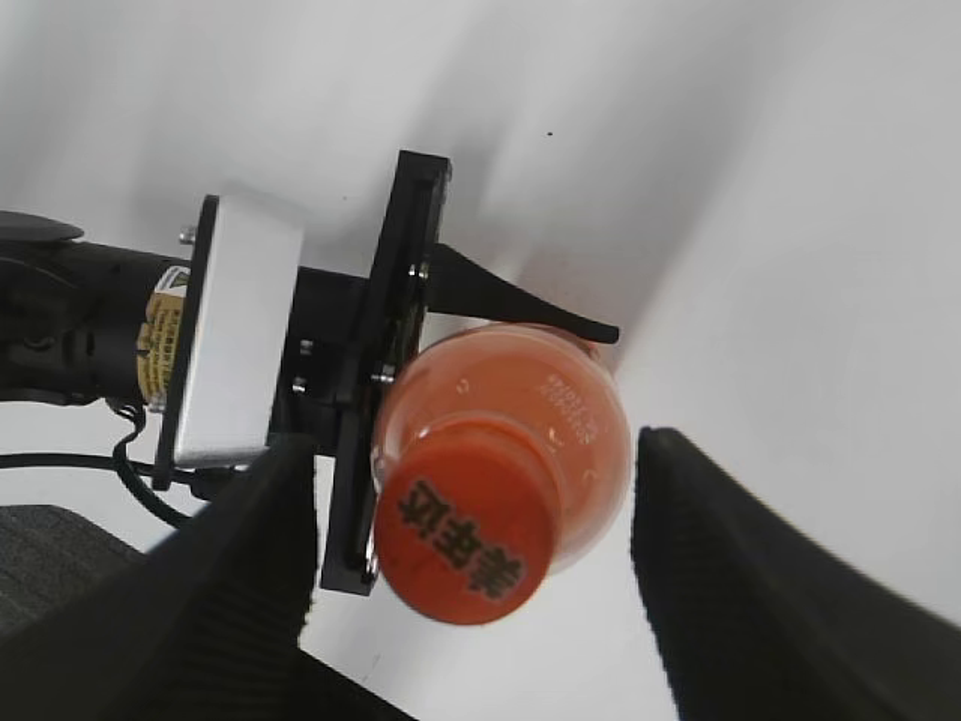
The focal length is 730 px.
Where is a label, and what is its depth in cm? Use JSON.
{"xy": [158, 337], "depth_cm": 24.9}
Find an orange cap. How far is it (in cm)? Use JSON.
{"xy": [469, 506], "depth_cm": 11.3}
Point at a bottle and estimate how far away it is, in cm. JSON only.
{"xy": [502, 449], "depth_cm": 11.7}
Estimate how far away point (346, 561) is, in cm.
26.6
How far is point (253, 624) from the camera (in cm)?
8.9
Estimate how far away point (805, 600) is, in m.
0.073
